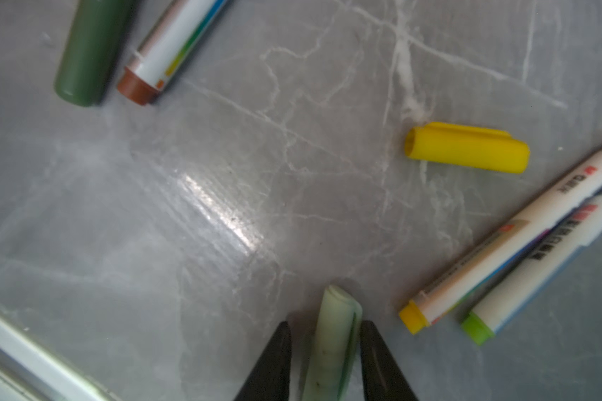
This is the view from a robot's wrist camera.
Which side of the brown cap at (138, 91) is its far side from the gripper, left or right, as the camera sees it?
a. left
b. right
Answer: a. left
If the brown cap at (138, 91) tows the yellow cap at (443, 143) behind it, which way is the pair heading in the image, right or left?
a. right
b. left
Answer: b. left
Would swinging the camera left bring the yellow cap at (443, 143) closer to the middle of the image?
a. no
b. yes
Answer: a. no
